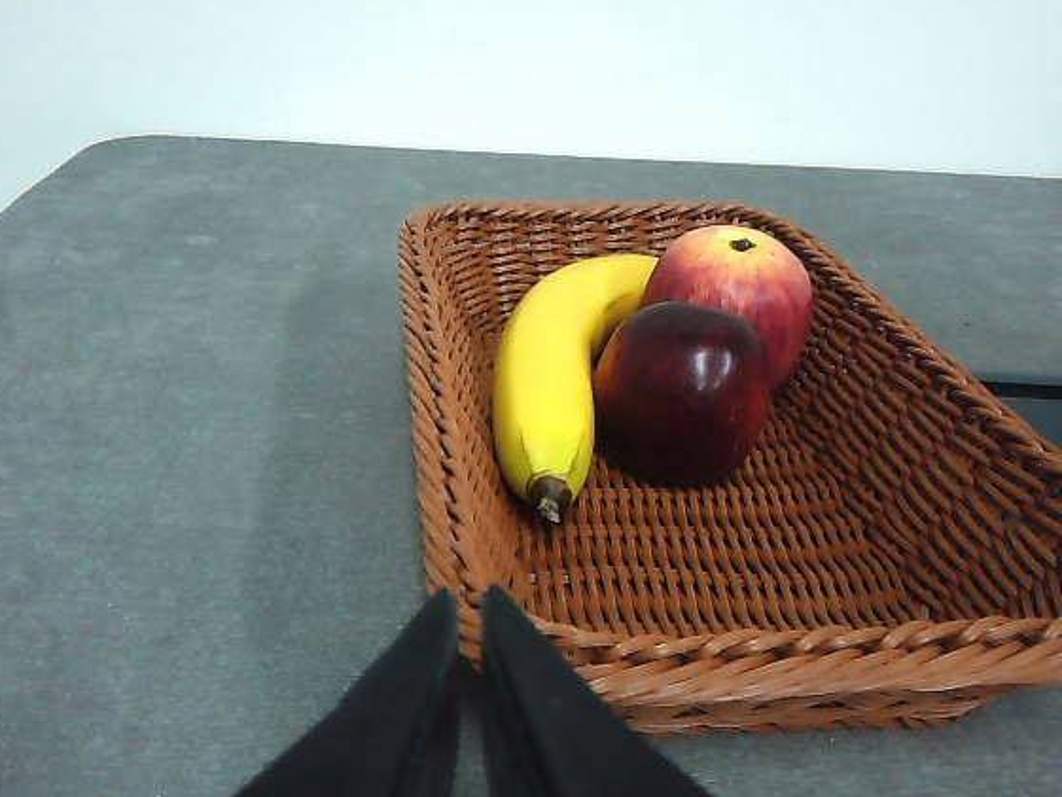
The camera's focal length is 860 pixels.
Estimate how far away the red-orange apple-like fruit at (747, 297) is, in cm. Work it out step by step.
Actual size ≈ 6.5 cm
Edge pixels: (672, 244), (805, 338)
Size in pixels = √((805 − 672)² + (338 − 244)²) = 163 px
Depth = focal length × actual size / size in pixels = 860 × 6.5 / 163 = 34.3 cm
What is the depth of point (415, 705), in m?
0.09
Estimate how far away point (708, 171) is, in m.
0.68
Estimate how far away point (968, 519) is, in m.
0.27
